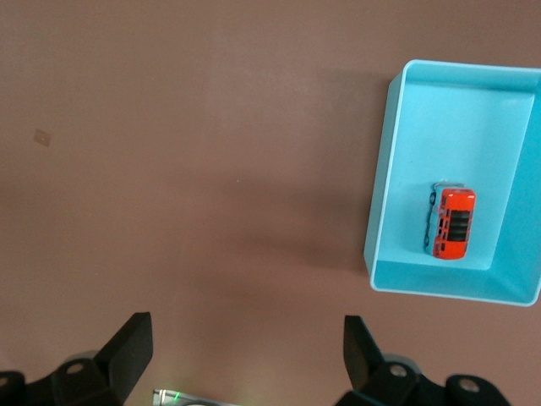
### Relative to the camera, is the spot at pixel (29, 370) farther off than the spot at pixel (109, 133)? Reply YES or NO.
YES

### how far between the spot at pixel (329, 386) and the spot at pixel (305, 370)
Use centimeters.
6.0

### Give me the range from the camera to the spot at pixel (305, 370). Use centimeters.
63.2

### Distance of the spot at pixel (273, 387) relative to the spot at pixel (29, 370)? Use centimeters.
51.2

